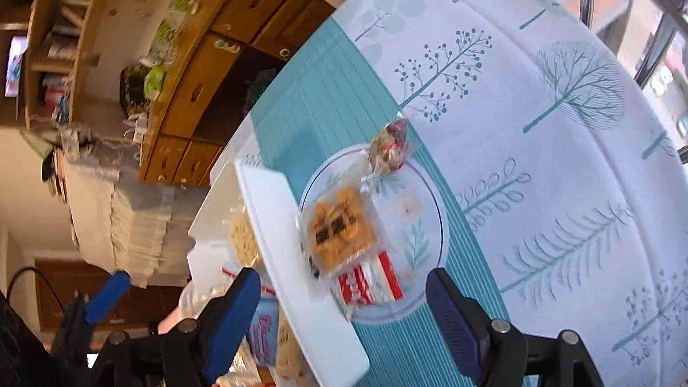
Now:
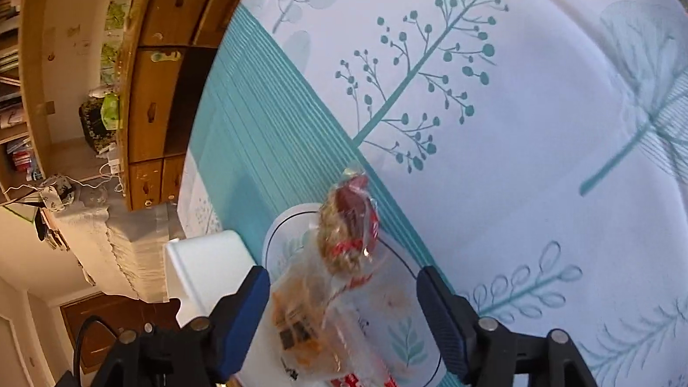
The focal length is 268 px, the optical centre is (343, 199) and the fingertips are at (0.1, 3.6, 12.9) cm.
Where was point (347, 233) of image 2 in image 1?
[394, 141]
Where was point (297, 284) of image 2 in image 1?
[343, 190]
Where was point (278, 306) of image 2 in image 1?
[320, 212]
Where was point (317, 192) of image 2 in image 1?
[368, 136]
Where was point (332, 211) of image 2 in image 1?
[385, 131]
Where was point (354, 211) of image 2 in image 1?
[398, 133]
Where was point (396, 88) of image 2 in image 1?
[429, 80]
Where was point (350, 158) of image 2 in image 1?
[395, 115]
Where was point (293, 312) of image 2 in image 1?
[334, 211]
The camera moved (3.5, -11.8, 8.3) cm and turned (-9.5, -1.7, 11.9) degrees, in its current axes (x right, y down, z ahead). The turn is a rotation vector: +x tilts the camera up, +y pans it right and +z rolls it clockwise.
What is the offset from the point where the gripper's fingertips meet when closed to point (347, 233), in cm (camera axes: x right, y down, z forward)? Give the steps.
Match in image 1: (394, 141)
Lens distortion: small
Without the rotation = (394, 141) rotated by (9.5, 1.7, -11.9) degrees = (387, 81)
Parallax in y = 81 − 233 = -152 px
Pixels from centre = 81 − 199 = -118 px
Depth = (focal length × move down − pixels from centre × move ahead) ÷ parallax = (268 × (-11.8) − (-118) × 8.3) ÷ (-152) = (-3162.4 − (-979.4)) ÷ (-152) = -2183 ÷ (-152) = 14.4 cm
Right of the camera = (x − centre x) × depth ÷ focal length = (347 − 343) × 14.4 ÷ 268 = 0.2 cm
Down from the camera = (y − centre y) × depth ÷ focal length = (233 − 199) × 14.4 ÷ 268 = 1.8 cm
From the fingertips = (right, down, depth) − fingertips = (0.2, 1.8, 14.4) − (0.1, 3.6, 12.9) = (0.1, -1.8, 1.5) cm
Between the fingers? no
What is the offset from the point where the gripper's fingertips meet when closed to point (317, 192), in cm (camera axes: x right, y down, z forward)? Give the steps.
Match in image 1: (368, 136)
Lens distortion: small
Without the rotation = (368, 136) rotated by (9.5, 1.7, -11.9) degrees = (359, 82)
Parallax in y = 82 − 192 = -110 px
Pixels from centre = 82 − 199 = -117 px
Depth = (focal length × move down − pixels from centre × move ahead) ÷ parallax = (268 × (-11.8) − (-117) × 8.3) ÷ (-110) = (-3162.4 − (-971.1)) ÷ (-110) = -2191.3 ÷ (-110) = 19.9 cm
Right of the camera = (x − centre x) × depth ÷ focal length = (317 − 343) × 19.9 ÷ 268 = -1.9 cm
Down from the camera = (y − centre y) × depth ÷ focal length = (192 − 199) × 19.9 ÷ 268 = -0.5 cm
From the fingertips = (right, down, depth) − fingertips = (-1.9, -0.5, 19.9) − (0.1, 3.6, 12.9) = (-2.0, -4.1, 7.0) cm
Between the fingers? no
